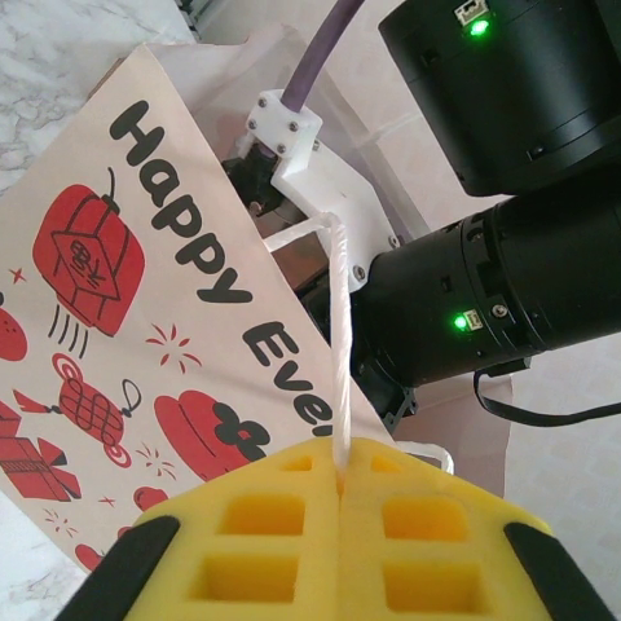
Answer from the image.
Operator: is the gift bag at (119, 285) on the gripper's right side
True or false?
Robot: false
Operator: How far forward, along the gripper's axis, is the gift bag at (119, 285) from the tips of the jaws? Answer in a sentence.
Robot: Measured along the approach axis, the fingertips are short of the gift bag at (119, 285) by 9.1 centimetres.
